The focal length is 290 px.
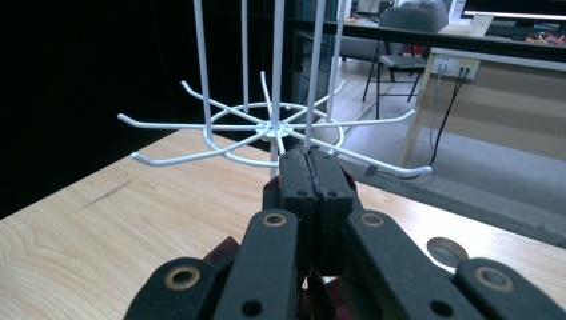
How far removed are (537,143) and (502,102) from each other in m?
0.239

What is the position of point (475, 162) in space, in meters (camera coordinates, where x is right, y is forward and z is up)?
(1.230, 1.833, -0.015)

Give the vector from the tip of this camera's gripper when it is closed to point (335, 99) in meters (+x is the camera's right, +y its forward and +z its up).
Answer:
(0.476, 2.534, 0.557)

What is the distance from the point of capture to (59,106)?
0.824 metres

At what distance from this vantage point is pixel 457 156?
1.882m

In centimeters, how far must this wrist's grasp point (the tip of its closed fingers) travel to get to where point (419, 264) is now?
6.0

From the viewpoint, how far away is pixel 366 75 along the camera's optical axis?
3.230m

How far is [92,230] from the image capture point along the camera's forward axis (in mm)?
393

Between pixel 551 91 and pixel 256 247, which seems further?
pixel 551 91

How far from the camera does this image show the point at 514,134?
4.163ft

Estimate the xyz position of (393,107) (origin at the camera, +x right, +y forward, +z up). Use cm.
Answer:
(95.5, 249.9, 45.2)

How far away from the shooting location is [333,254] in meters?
0.083

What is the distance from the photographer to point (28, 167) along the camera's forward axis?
0.804 metres

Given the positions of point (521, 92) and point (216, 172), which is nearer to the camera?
point (216, 172)

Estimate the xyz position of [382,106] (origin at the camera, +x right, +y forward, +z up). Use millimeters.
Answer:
(868, 2518, 467)

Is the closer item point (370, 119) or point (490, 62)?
point (490, 62)

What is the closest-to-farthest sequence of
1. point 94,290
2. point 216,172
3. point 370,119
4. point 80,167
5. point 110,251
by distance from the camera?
1. point 94,290
2. point 110,251
3. point 216,172
4. point 80,167
5. point 370,119

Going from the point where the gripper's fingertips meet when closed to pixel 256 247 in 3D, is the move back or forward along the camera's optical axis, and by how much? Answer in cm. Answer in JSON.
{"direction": "back", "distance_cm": 5.0}

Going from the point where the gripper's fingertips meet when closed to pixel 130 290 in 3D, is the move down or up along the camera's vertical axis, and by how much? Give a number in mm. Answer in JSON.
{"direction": "down", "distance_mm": 139}

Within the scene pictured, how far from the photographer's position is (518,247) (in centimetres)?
39.1

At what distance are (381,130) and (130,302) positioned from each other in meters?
2.114

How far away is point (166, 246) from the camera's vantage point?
0.372 m

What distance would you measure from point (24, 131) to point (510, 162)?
2396 mm

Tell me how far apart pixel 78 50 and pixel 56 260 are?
71.7cm

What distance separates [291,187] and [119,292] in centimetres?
32.4

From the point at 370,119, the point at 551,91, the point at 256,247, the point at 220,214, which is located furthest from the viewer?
the point at 370,119

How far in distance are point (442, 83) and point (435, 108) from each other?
12.6 centimetres
